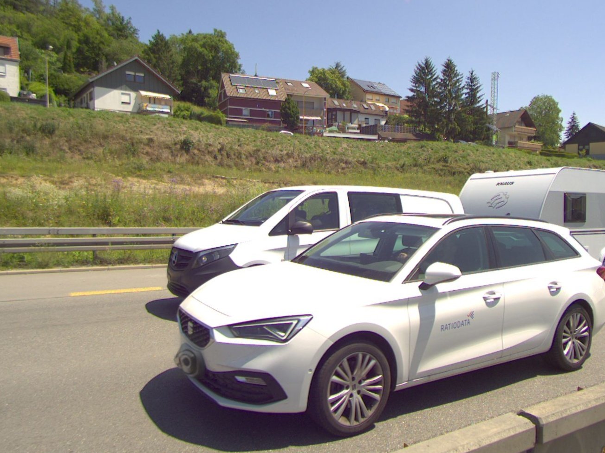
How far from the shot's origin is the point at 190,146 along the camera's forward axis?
41361mm

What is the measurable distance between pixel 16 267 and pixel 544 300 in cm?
1005

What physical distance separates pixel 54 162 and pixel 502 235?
31.9m

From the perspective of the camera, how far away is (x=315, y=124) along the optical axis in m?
75.1

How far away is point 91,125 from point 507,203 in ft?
114

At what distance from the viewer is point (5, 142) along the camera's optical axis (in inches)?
1258

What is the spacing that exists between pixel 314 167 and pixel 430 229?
42.3 metres

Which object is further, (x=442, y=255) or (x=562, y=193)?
(x=562, y=193)

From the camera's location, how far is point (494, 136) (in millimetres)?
79623

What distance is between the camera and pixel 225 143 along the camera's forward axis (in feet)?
146

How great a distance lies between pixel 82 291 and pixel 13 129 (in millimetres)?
31388

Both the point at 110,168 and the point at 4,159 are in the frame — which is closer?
the point at 4,159

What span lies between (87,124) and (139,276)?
32032 millimetres

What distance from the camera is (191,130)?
43351 mm

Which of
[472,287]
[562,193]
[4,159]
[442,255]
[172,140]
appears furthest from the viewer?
[172,140]

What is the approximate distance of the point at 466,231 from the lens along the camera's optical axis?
14.7 ft

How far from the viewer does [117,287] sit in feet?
26.4

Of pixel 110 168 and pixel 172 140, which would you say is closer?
pixel 110 168

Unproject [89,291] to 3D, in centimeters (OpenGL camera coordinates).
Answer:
(-361, -106, -777)

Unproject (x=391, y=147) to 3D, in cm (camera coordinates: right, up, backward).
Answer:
(1073, 920, -5483)

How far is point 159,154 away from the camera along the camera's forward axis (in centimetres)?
3836

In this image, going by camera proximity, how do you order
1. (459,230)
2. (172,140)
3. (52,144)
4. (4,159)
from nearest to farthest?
1. (459,230)
2. (4,159)
3. (52,144)
4. (172,140)

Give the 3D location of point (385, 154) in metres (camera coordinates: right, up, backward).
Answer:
(9.72, 8.12, -53.23)
